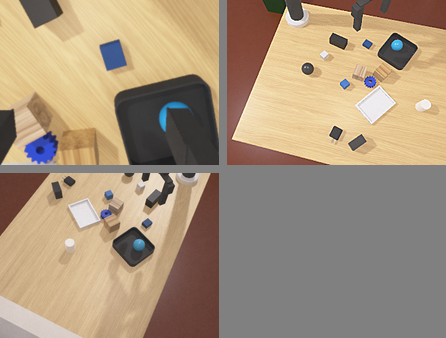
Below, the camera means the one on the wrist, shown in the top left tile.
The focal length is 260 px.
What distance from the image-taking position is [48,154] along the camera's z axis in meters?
0.341

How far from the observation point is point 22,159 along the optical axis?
363mm

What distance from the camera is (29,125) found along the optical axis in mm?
300

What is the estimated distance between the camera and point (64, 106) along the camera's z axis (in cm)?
33.5

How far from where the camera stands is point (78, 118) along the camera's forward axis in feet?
1.122

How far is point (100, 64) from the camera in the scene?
31.5 cm
